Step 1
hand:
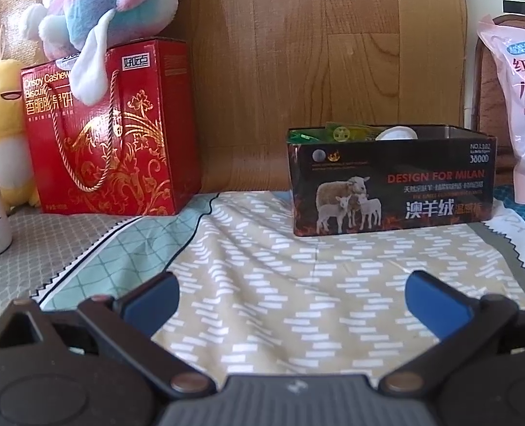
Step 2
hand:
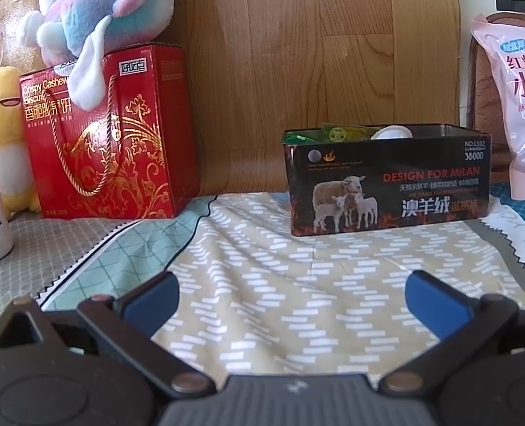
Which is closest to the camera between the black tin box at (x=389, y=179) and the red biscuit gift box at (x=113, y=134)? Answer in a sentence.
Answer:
Of the black tin box at (x=389, y=179) and the red biscuit gift box at (x=113, y=134), nearest the camera position is the black tin box.
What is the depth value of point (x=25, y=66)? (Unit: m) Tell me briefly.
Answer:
The scene depth at point (x=25, y=66) is 0.459 metres.
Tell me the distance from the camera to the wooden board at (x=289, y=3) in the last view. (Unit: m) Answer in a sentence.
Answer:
The camera sees the wooden board at (x=289, y=3) in the last view at a depth of 0.387 metres.
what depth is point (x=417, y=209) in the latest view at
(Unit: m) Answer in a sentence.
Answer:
Looking through the camera, point (x=417, y=209) in the latest view is about 0.310 metres away.
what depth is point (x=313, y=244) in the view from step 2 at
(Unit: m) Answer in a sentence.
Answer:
From the lens, point (x=313, y=244) in the view from step 2 is about 0.304 metres away.
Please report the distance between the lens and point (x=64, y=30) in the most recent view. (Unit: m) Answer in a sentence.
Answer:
Point (x=64, y=30) in the most recent view has a depth from the camera of 0.320 metres.
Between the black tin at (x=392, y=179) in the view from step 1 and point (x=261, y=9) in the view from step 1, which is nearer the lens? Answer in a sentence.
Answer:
For point (x=261, y=9) in the view from step 1 versus the black tin at (x=392, y=179) in the view from step 1, closer to the camera is the black tin at (x=392, y=179) in the view from step 1.
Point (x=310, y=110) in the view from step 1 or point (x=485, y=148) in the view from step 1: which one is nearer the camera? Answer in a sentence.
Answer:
Of the two, point (x=310, y=110) in the view from step 1 and point (x=485, y=148) in the view from step 1, the one nearest the camera is point (x=485, y=148) in the view from step 1.
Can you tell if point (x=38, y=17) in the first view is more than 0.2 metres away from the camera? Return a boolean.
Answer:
True
